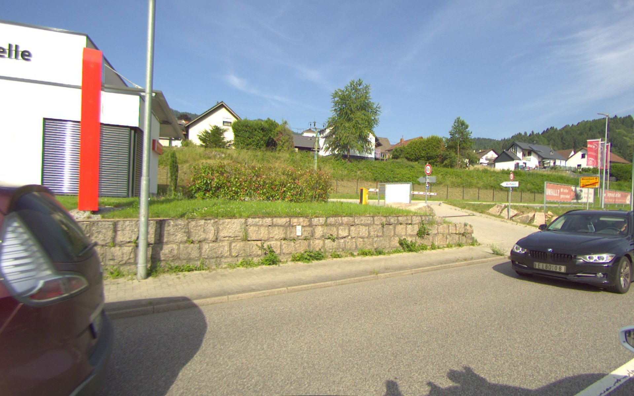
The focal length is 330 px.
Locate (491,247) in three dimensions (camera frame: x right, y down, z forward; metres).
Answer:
(4.96, 1.32, 9.39)

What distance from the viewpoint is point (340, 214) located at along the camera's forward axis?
8.18 meters

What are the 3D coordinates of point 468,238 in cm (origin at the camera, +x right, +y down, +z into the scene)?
(497, 122, 1082)

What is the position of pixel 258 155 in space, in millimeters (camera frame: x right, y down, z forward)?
(-8990, -6378, 48106)

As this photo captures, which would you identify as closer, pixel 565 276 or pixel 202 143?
pixel 565 276

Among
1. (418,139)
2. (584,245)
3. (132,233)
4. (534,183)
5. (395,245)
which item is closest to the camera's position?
(132,233)

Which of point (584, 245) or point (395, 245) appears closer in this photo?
point (584, 245)

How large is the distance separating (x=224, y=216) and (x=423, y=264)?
14.7 feet

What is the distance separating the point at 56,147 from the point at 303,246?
8.24 m

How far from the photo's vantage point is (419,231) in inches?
377

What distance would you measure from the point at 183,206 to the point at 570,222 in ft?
31.4

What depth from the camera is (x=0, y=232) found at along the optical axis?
151cm

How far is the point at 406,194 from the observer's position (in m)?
14.3

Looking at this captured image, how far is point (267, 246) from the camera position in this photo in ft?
22.9

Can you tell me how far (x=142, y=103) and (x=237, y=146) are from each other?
47.1 meters

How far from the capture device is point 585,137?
4118cm

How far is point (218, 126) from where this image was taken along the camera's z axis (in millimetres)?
50091

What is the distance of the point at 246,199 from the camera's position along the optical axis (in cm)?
957

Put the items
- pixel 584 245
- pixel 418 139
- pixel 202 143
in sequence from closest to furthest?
1. pixel 584 245
2. pixel 202 143
3. pixel 418 139

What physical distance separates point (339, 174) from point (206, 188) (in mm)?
39757

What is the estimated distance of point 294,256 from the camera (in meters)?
7.33

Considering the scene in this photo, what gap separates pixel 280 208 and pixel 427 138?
71471 mm

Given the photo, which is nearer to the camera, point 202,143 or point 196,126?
point 202,143
